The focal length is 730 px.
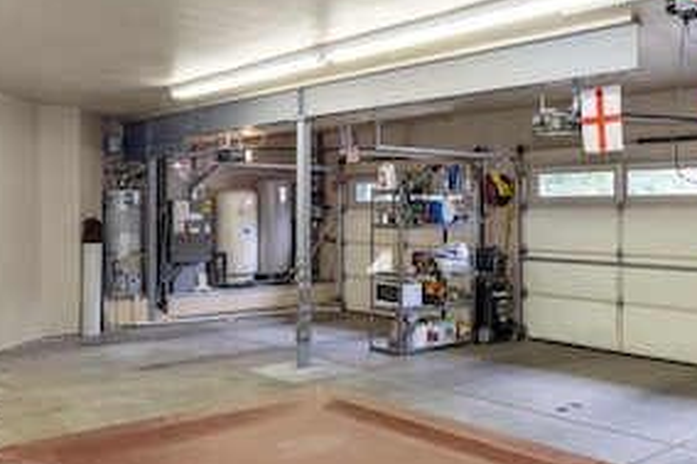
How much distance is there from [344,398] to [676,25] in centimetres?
362

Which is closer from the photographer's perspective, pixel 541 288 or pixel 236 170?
pixel 541 288

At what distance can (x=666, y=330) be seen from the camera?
792 cm

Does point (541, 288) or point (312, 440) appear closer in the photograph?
point (312, 440)

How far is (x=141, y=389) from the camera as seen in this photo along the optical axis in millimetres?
6471

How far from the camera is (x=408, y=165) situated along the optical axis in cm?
1086

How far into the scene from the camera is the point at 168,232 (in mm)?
10210

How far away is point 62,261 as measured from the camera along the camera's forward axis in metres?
9.10

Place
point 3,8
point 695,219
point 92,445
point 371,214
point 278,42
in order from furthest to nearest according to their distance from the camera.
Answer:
point 371,214
point 695,219
point 278,42
point 3,8
point 92,445

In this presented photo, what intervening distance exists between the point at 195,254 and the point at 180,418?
25.8 feet

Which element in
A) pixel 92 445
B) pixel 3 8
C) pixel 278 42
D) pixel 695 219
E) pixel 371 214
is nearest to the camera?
pixel 92 445

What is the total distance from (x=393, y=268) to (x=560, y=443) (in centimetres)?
377

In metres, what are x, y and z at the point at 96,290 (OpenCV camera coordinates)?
(-3.16, 0.74, 9.16)

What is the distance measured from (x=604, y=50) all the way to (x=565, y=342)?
4.97 metres

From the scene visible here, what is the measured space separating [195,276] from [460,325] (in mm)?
4129

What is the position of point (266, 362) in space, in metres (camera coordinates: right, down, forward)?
(-0.86, 1.35, 7.67)

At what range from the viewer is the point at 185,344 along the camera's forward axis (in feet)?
28.4

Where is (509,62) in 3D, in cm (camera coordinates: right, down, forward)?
(115, -122, 525)

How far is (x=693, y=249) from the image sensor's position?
7.67m

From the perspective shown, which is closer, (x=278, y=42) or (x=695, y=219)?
(x=278, y=42)

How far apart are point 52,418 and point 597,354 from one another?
5724 millimetres

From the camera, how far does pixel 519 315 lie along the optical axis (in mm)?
9275

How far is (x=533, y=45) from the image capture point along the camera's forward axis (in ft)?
16.8
